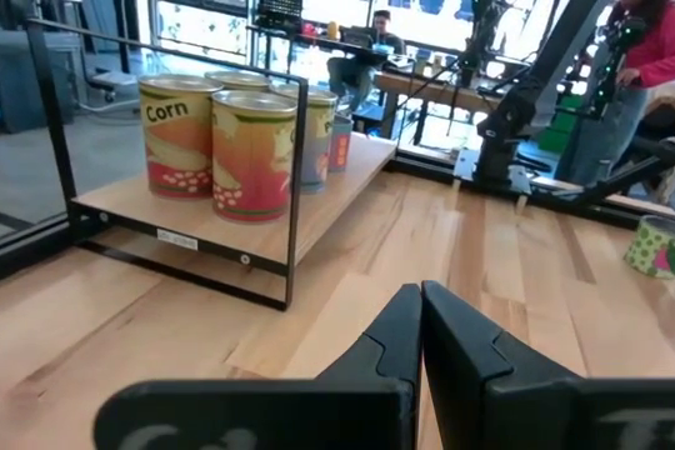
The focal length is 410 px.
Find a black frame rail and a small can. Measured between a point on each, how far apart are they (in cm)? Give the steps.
Black frame rail: at (90, 219), depth ≈ 35.4 cm
Small can: at (175, 94), depth ≈ 32.3 cm
Gap in the image plane ≈ 13.5 cm
Depth gap = 35.4 - 32.3 = 3.1 cm
Straight-line distance = √(gap in the image plane² + depth gap²) = √(13.5² + 3.1²) = 13.9 cm
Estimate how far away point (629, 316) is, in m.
0.41
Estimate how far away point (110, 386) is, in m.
0.24
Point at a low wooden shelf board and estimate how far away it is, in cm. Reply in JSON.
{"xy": [186, 218], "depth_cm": 34.1}
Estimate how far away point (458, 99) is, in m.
1.80
